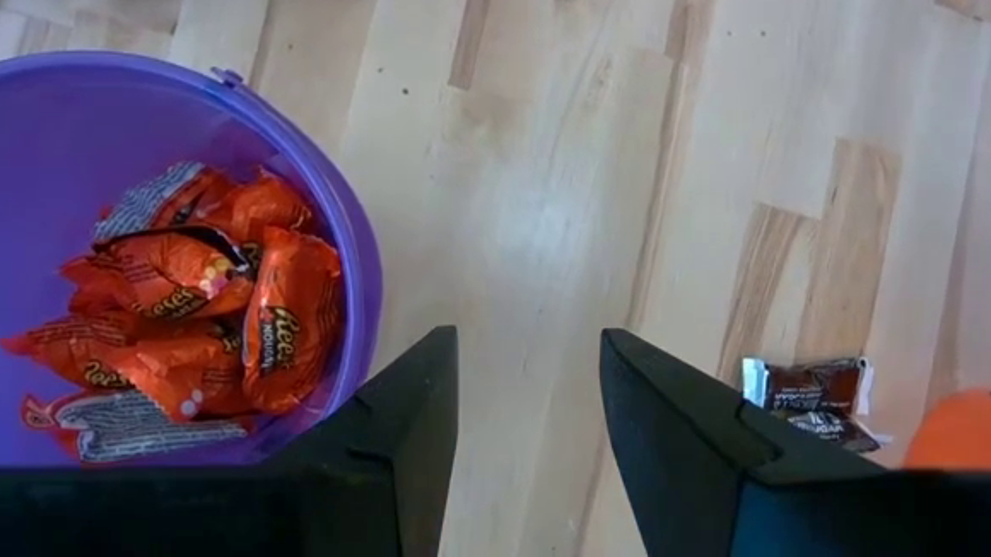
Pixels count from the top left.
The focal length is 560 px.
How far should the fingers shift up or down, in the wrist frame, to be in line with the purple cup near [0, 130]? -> 3.4 cm up
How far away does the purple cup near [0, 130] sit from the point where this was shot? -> 16.4 cm
